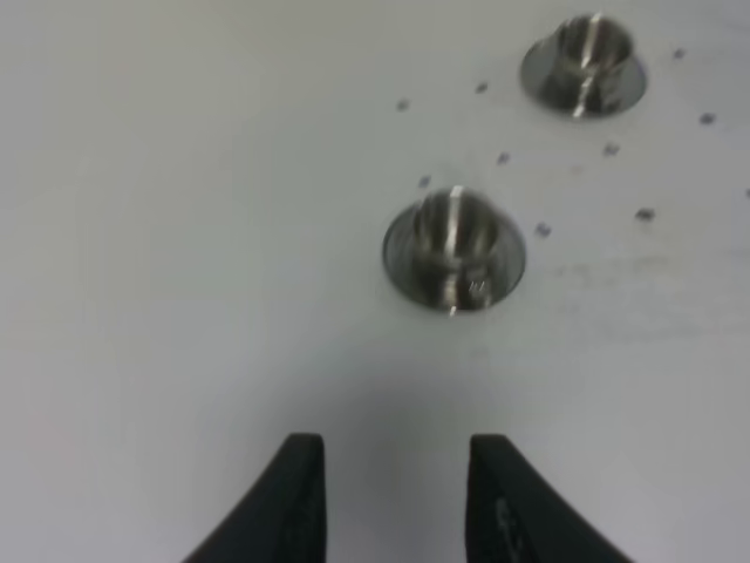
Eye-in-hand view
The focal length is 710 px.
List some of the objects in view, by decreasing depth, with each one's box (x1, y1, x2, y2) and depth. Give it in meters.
- shiny metal cup: [521, 14, 646, 118], 0.558 m
- shiny metal cup: [383, 186, 525, 313], 0.477 m

